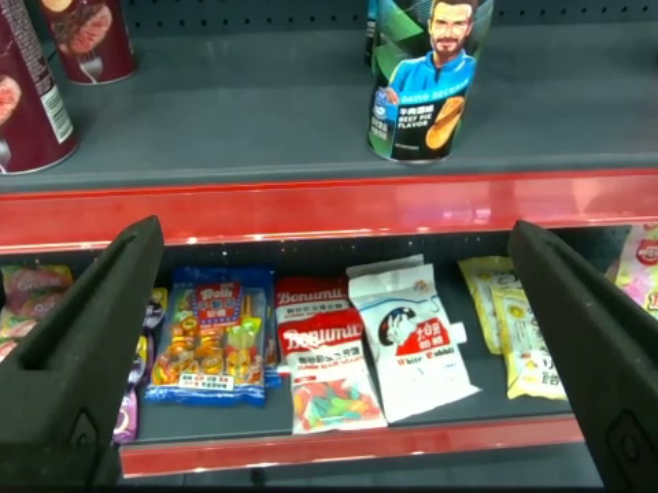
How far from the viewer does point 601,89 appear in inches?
16.54

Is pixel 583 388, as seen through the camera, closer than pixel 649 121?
Yes

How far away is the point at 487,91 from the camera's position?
41.1cm

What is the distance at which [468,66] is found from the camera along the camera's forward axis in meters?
0.279

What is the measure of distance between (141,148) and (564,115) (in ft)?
1.088

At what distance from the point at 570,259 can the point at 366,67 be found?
0.379 metres

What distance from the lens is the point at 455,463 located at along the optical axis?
3.048 feet

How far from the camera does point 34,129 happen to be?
289mm

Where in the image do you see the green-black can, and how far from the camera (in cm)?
(427, 76), 27.6 cm

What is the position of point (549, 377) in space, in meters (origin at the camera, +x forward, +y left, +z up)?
(0.640, -0.302, -0.180)

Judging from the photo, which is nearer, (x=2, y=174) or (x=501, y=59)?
(x=2, y=174)

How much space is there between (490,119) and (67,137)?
318 mm

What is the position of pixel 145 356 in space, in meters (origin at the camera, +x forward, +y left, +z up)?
(0.633, 0.261, -0.157)

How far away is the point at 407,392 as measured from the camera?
61.7 cm

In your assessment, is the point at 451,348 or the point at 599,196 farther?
the point at 451,348

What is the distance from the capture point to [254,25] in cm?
50.9

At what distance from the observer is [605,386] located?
89mm

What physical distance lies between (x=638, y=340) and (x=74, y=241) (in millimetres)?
309
